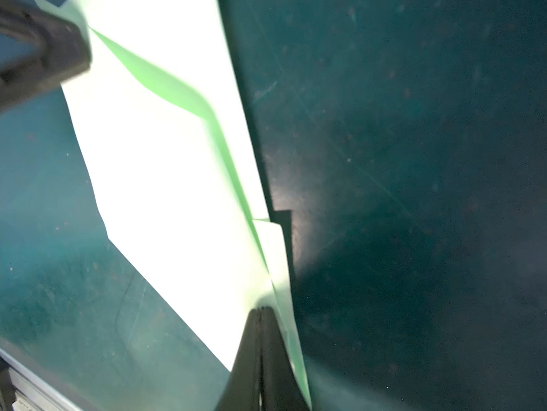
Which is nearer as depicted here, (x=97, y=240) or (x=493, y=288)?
(x=493, y=288)

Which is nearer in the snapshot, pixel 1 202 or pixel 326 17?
pixel 326 17

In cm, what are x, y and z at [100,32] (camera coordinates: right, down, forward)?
(-6.9, -6.4, 8.2)

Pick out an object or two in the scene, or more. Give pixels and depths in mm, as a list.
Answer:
- paper (167, 178): 93 mm

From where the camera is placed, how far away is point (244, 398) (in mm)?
60

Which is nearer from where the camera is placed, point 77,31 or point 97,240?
point 77,31

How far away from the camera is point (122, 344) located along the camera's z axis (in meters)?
0.14

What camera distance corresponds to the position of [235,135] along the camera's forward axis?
0.08m

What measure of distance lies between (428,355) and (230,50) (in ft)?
0.36

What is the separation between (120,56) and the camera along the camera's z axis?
3.25 inches

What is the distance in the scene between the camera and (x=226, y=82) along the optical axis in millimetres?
74

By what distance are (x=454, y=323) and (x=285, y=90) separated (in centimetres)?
8.3

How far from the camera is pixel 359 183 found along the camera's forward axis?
72mm

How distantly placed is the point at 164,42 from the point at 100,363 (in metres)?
0.19

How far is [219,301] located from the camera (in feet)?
0.34

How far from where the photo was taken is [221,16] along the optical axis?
0.07 metres

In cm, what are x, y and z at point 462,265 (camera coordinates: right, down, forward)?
(5.2, 1.5, 6.9)

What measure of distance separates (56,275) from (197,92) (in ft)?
0.52
